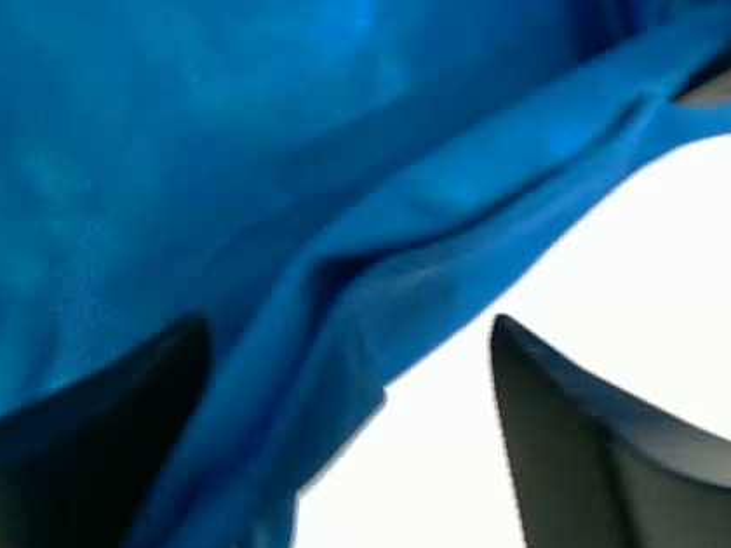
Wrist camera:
From the viewpoint, pixel 611,366 is farther than the napkin at 147,93 by approximately 104 mm.
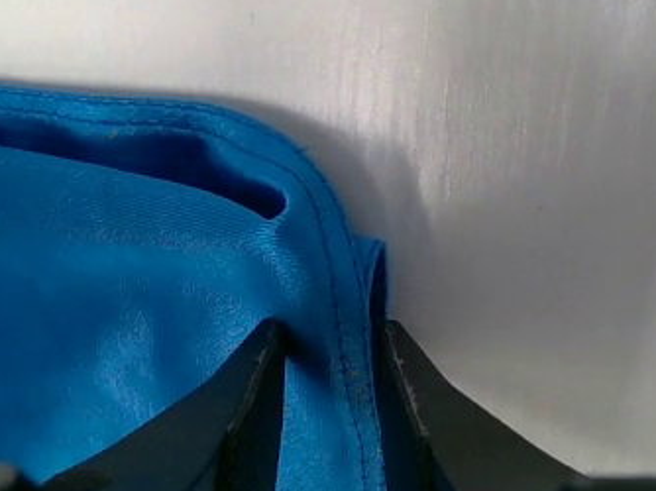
From the viewpoint, pixel 169,160 is farther than pixel 611,150 by approximately 37 mm.
